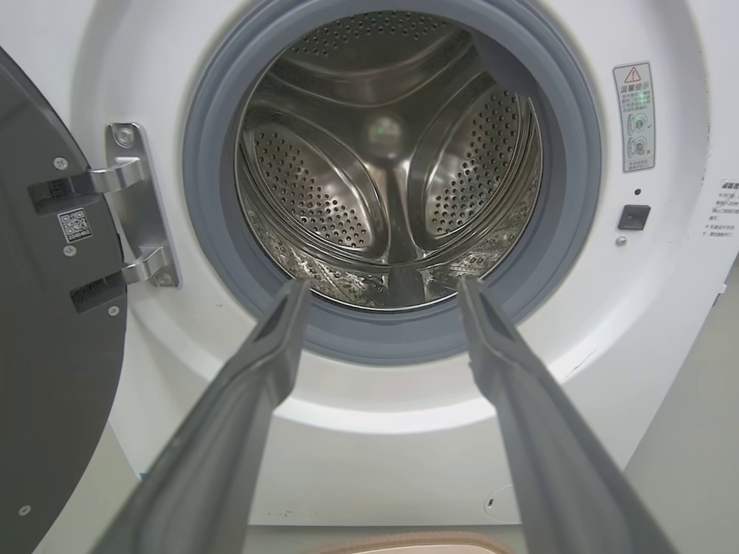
relative depth the spot at pixel (422, 171) wrt the spot at pixel (154, 408):
10 inches.
the spot at pixel (255, 290) distance from viewpoint:
14 inches.
distant one of the spot at pixel (568, 22), the spot at pixel (241, 215):
The spot at pixel (241, 215).
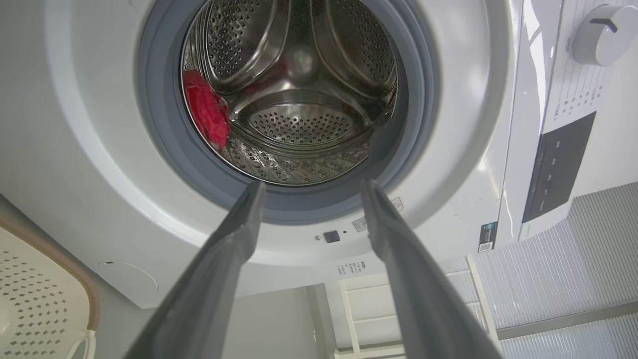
relative depth the spot at pixel (343, 301) wrt the spot at pixel (119, 224):
74 inches.
the spot at pixel (382, 166) distance from viewpoint:
14 inches.
distant one of the spot at pixel (159, 134), the spot at pixel (523, 50):
The spot at pixel (159, 134).
